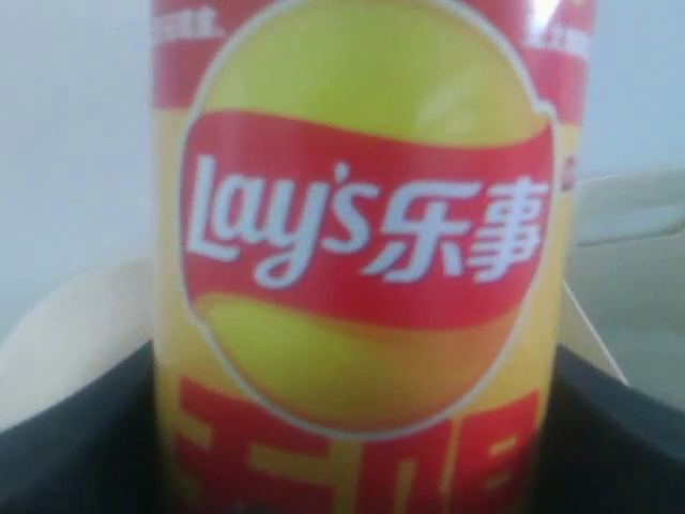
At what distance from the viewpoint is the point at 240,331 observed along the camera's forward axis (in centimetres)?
6.7

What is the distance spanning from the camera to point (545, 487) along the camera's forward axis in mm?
72

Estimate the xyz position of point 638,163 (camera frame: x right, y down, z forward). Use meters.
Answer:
(0.173, -0.041, 0.310)

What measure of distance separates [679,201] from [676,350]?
118 mm

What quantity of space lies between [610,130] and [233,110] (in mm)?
275

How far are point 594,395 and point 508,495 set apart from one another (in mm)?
19

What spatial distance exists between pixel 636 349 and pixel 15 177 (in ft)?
1.304

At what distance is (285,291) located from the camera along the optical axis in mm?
65

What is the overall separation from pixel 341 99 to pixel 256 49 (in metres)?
0.011

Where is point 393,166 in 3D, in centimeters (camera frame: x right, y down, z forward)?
(0.6, -0.8, 6.1)

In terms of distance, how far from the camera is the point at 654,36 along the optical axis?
0.814 feet

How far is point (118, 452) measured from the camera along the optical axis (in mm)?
67

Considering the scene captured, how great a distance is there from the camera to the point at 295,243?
0.064 meters

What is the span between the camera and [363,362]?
0.065m

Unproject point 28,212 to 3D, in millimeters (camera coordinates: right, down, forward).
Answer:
(-142, -9, 242)

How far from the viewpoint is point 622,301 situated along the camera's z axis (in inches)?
15.46

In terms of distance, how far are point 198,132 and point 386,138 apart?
24mm

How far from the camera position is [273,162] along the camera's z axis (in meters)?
0.062
